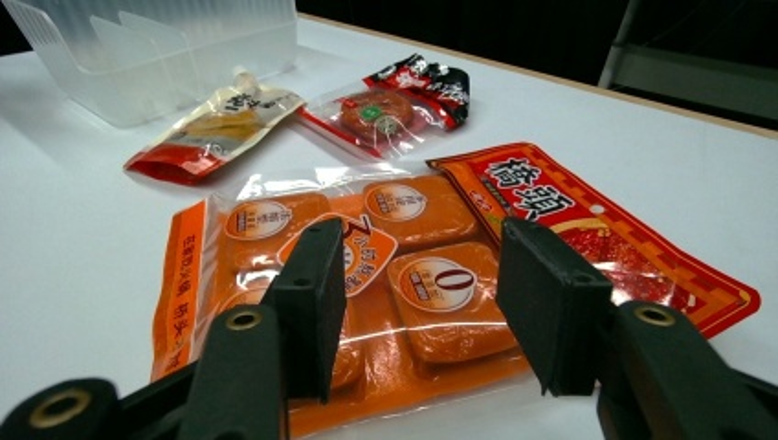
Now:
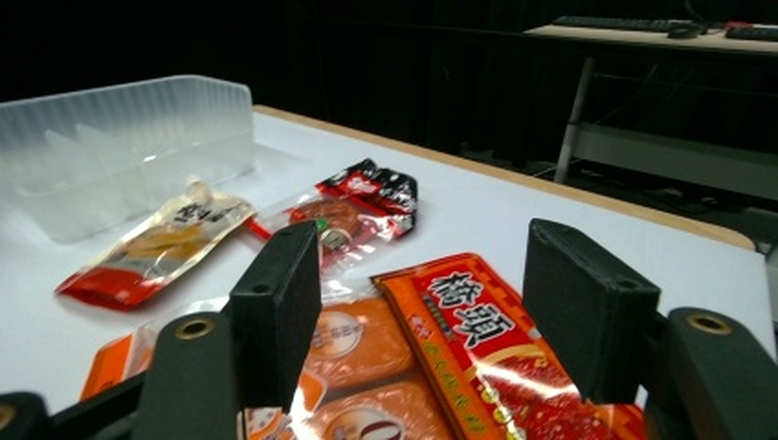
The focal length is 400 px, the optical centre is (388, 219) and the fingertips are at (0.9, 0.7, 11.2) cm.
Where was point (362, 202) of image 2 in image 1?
[413, 94]
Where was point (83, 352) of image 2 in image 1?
[160, 215]
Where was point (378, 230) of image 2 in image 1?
[431, 120]
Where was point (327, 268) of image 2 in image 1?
[382, 153]
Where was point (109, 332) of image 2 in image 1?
[180, 201]
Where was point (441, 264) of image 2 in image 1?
[496, 152]
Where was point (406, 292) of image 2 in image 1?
[464, 173]
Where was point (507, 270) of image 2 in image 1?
[564, 159]
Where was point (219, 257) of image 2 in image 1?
[274, 141]
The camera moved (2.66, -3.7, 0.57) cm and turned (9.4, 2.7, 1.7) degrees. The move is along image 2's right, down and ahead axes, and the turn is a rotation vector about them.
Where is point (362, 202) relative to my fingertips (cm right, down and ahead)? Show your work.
Match in image 1: (413, 94)
Lens distortion: small
Without the rotation = (413, 94) rotated by (-9.4, -2.7, -1.7) degrees = (391, 163)
Parallax in y = 163 - 202 = -39 px
Pixels from centre = 163 - 219 = -56 px
Depth = (focal length * move down - pixels from centre * move ahead) / parallax = (400 * (-3.7) - (-56) * 0.57) / (-39) = (-1480 - (-31.92)) / (-39) = -1448.08 / (-39) = 37.1 cm
Right of the camera = (x - centre x) * depth / focal length = (362 - 388) * 37.1 / 400 = -2.4 cm
Down from the camera = (y - centre y) * depth / focal length = (202 - 219) * 37.1 / 400 = -1.6 cm
From the fingertips = (right, down, depth) - fingertips = (-2.4, -1.6, 37.1) - (0.9, 0.7, 11.2) = (-3.3, -2.3, 25.9) cm
Between the fingers? no
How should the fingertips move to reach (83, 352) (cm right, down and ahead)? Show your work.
Match in image 1: (160, 215)
Lens distortion: small
Without the rotation = (160, 215) rotated by (-9.4, -2.7, -1.7) degrees = (132, 289)
Parallax in y = 289 - 352 = -63 px
Pixels from centre = 289 - 219 = 70 px
Depth = (focal length * move down - pixels from centre * move ahead) / parallax = (400 * (-3.7) - 70 * 0.57) / (-63) = (-1480 - 39.9) / (-63) = -1519.9 / (-63) = 24.1 cm
Right of the camera: about -18.6 cm
Down from the camera: about 8.1 cm
From the fingertips = (right, down, depth) - fingertips = (-18.6, 8.1, 24.1) - (0.9, 0.7, 11.2) = (-19.5, 7.4, 12.9) cm
Between the fingers? no
